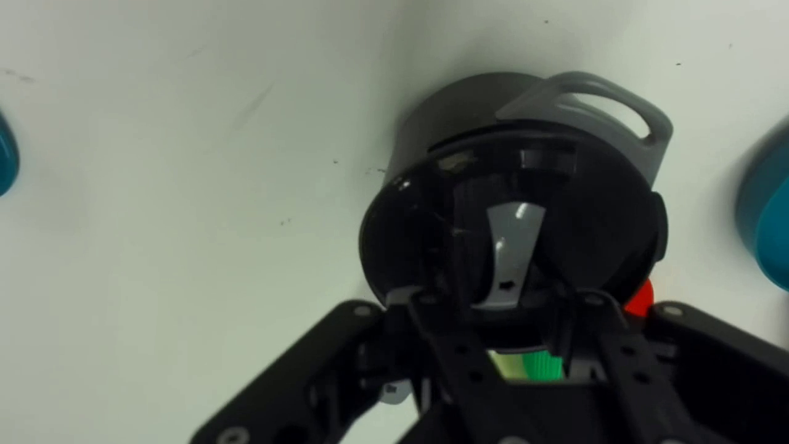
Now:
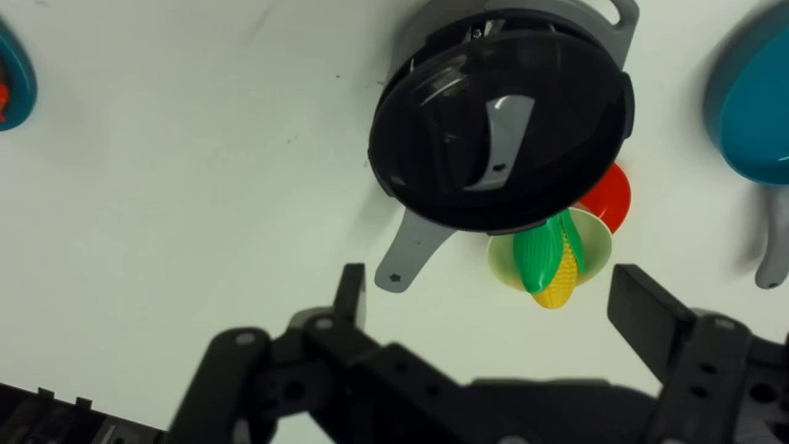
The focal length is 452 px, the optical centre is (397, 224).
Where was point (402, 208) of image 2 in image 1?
hidden
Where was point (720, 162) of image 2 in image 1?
[755, 269]
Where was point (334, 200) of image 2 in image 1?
[327, 285]
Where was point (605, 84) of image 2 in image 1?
[634, 202]
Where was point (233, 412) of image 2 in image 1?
on the gripper
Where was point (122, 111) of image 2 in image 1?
[106, 187]
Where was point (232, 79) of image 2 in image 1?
[223, 160]
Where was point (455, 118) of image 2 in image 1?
[458, 236]
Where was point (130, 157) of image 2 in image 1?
[112, 232]
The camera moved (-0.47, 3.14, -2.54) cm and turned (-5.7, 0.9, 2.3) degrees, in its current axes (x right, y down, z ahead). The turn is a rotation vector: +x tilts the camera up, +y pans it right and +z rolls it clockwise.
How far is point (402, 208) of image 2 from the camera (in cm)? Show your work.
Same point in image 1: hidden, so can't triangulate
Estimated depth ≈ 34.0 cm
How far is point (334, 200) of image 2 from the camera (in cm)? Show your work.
Same point in image 1: (327, 285)
Lens distortion: small
Without the rotation = (327, 285) rotated by (5.7, -0.9, -2.3) degrees = (322, 243)
Shift in y = 243 - 200 = 43 px
Pixels from centre = 243 - 224 = 19 px
Depth = (focal length * move down - pixels from centre * move ahead) / shift = (452 * 3.14 - 19 * (-2.54)) / 43 = (1419.28 - (-48.26)) / 43 = 1467.54 / 43 = 34.1 cm
